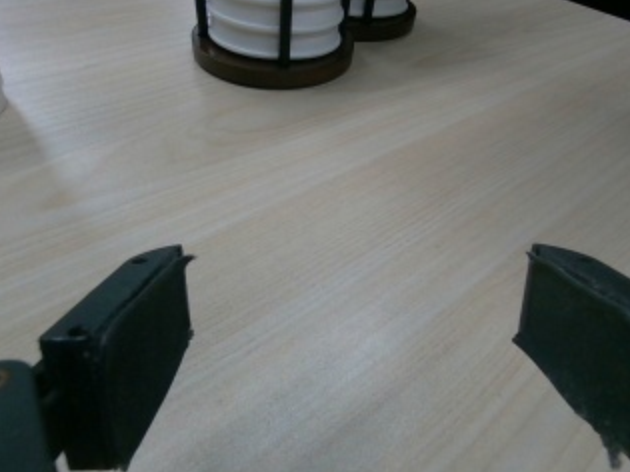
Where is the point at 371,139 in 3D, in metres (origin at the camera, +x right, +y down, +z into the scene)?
(0.030, -0.052, 0.233)

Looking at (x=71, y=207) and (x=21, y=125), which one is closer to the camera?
(x=71, y=207)

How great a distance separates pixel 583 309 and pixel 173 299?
0.253 feet

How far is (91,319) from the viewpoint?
6.7cm

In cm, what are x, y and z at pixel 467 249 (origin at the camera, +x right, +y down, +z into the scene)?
(6.3, 0.5, 18.0)

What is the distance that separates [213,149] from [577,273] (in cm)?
17.5

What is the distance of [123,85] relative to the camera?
0.830 feet

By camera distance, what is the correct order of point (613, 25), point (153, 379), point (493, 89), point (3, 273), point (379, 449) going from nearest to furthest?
point (153, 379)
point (379, 449)
point (3, 273)
point (493, 89)
point (613, 25)

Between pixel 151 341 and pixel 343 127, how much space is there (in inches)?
7.27

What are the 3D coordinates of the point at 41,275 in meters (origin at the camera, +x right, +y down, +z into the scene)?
(-0.097, 0.014, 0.155)

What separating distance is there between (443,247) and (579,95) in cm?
19.4

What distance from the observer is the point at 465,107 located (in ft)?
0.87

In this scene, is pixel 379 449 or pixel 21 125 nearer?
pixel 379 449

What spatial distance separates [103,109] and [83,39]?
0.10 meters

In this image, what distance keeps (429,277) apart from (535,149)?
12.3 cm

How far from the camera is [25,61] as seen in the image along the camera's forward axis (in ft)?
0.87

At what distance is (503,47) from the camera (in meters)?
0.34

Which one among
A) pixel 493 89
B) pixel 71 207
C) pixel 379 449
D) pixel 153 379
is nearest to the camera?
pixel 153 379

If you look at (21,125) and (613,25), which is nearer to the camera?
(21,125)

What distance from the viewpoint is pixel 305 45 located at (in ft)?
0.83

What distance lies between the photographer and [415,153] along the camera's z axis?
0.23 metres

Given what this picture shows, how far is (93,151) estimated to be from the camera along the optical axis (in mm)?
207

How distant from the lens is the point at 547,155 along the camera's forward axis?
0.23 m
